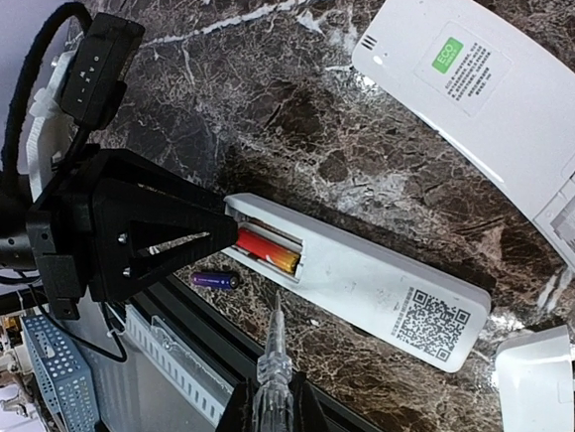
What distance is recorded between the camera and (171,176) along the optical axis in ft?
0.619

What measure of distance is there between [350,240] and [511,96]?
0.093 metres

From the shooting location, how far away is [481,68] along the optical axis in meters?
0.105

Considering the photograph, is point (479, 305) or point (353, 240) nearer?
point (479, 305)

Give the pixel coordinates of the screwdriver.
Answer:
[275,353]

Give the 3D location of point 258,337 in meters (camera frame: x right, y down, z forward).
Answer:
(-0.019, 0.082, 0.220)

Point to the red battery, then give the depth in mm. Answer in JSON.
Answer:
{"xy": [263, 250], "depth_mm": 181}

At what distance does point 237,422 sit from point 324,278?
9.7cm

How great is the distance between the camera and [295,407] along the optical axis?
74 mm

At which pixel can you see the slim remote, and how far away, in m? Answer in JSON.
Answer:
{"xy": [381, 284], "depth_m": 0.139}

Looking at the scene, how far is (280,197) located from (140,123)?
167 mm

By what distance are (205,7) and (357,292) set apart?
0.215 m

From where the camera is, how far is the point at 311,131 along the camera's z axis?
17.5cm

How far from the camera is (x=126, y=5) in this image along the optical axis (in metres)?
0.279

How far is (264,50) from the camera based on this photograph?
0.185 m

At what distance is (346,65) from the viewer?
157 millimetres

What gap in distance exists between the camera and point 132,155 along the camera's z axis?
0.182 m

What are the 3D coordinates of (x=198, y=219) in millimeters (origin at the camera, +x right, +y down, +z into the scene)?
(-46, 2, 171)

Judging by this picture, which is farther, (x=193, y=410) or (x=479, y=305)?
(x=193, y=410)

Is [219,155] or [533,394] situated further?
[219,155]
